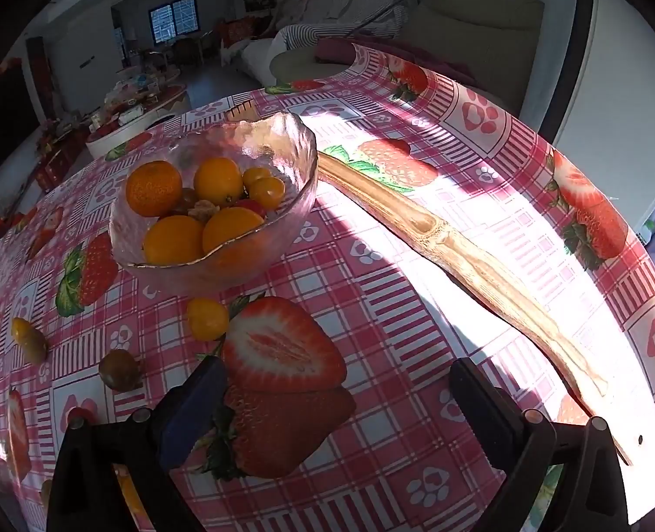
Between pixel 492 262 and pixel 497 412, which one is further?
pixel 492 262

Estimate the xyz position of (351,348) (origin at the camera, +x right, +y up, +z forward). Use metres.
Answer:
(0.011, -0.037, 0.115)

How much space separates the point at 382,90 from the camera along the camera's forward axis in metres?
0.276

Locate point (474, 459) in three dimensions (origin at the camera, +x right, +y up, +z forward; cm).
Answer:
(6.3, -8.2, 8.0)

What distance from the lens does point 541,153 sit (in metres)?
0.141

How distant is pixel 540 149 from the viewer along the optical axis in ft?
0.460

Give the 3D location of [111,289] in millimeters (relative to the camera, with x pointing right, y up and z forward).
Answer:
(-147, -13, 138)

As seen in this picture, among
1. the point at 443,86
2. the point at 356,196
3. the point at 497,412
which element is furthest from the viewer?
the point at 443,86

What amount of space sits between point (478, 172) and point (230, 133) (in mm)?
187

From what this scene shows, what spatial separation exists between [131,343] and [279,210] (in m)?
0.116

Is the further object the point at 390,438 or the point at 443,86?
the point at 443,86

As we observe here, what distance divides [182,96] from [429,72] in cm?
162.9

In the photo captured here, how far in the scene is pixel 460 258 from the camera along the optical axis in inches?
5.21

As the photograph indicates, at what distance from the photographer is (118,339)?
118 millimetres

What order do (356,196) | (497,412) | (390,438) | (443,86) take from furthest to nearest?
(443,86) > (356,196) > (390,438) > (497,412)

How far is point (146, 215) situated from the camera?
0.127 m

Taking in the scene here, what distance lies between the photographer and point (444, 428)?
9.0cm

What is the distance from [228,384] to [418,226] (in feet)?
0.424

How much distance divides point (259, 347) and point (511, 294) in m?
0.131

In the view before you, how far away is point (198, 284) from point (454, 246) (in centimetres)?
13.0

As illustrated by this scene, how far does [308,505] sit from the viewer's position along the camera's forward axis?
74 mm

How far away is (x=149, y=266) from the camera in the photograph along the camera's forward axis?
0.277 ft
